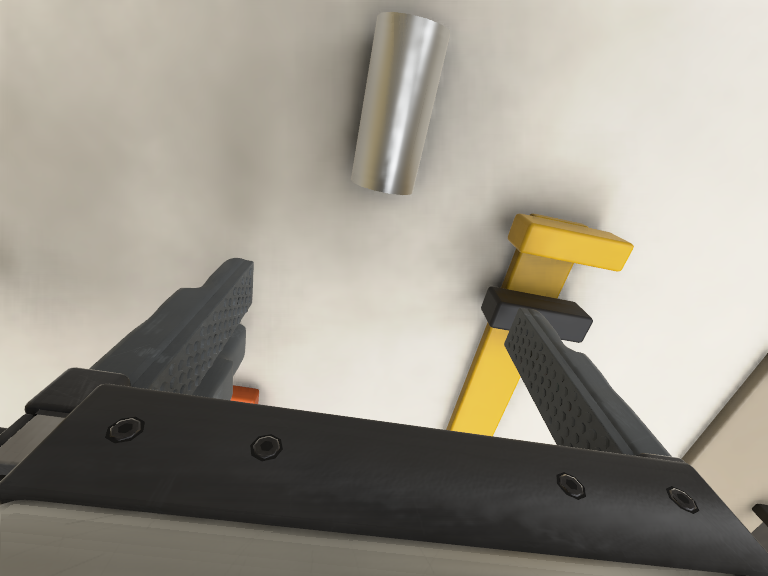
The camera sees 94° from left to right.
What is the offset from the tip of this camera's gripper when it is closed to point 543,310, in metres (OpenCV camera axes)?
(0.076, 0.004, 0.022)

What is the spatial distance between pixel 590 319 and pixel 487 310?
0.162 ft

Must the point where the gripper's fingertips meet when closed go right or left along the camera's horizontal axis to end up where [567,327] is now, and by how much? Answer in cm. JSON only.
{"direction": "right", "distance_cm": 9.0}

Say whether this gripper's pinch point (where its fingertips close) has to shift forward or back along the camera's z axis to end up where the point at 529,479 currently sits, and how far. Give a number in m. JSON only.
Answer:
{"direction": "back", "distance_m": 0.093}

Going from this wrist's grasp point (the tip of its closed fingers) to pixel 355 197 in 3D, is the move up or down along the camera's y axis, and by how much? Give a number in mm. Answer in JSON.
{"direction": "up", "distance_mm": 52}

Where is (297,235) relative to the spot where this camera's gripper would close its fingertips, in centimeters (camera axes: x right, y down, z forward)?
(-4.5, -3.4, 3.1)

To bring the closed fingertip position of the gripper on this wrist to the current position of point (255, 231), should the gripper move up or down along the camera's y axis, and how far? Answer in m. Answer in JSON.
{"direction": "up", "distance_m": 0.036}

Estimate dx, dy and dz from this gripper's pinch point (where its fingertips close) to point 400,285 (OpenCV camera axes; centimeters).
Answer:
(0.8, -0.9, 4.4)

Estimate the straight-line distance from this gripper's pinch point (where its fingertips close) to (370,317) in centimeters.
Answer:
5.5

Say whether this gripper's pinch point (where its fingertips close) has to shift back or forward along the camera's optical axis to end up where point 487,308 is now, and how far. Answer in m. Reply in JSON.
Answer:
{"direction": "forward", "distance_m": 0.031}

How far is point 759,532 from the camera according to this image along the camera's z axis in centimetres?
157.0

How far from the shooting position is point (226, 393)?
0.506 feet

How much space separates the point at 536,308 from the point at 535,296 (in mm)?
15

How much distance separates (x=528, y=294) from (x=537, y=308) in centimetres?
1.5

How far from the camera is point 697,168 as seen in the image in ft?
0.56

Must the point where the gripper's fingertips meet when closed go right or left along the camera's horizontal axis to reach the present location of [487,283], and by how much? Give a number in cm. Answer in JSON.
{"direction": "right", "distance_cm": 5.6}

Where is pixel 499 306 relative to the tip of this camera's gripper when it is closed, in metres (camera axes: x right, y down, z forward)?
(0.054, 0.002, 0.020)

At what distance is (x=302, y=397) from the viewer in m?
0.23

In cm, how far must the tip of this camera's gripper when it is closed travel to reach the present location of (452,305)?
6.3

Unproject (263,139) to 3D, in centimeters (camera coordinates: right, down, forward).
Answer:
(-5.5, -6.8, 16.4)
